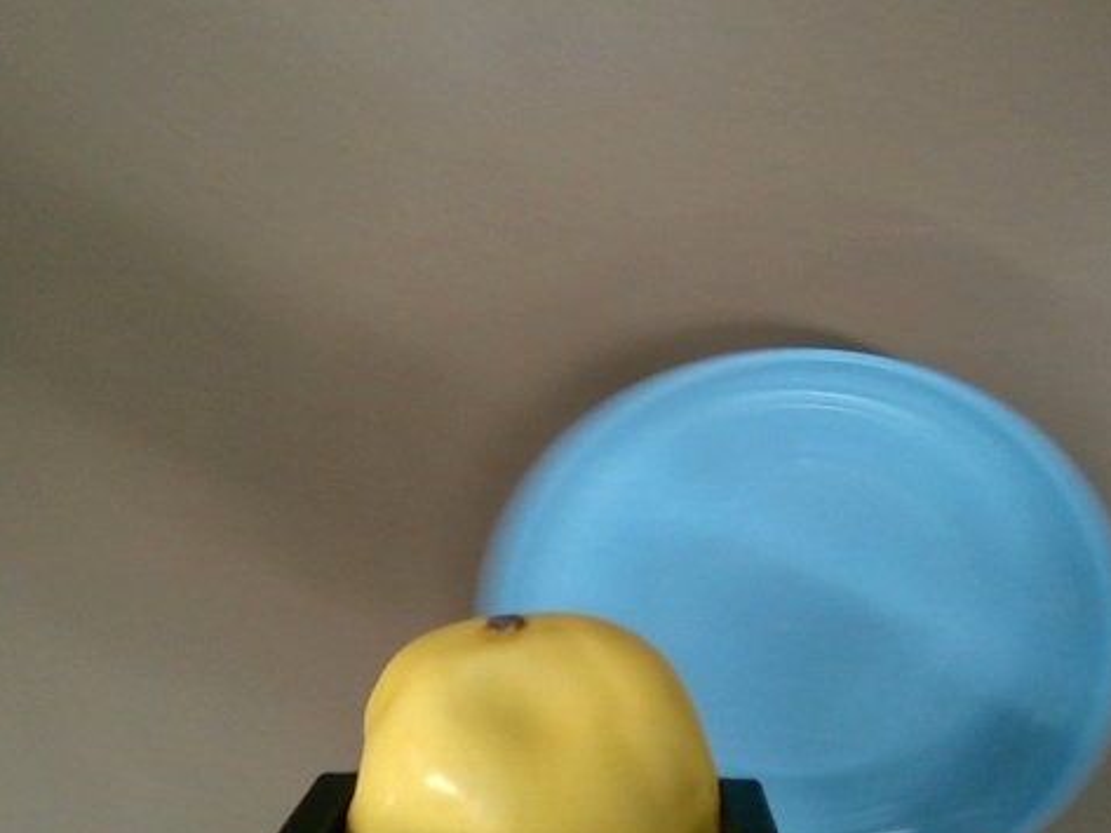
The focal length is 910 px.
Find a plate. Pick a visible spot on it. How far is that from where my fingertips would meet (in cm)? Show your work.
Where the fingertips would meet: pixel (545, 819), depth: about 16.4 cm
Plate: pixel (877, 578), depth: about 30.0 cm
Forward = object depth - fingertip depth = 30.0 - 16.4 = 13.6 cm
Right of the fingertips: about 10.1 cm
Down from the fingertips: about -3.0 cm
Distance = sqrt(forward^2 + right^2 + down^2) = sqrt(13.6^2 + 10.1^2 + (-3.0)^2) = 17.2 cm
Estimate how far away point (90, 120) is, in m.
0.293
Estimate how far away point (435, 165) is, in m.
0.283
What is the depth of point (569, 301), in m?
0.291
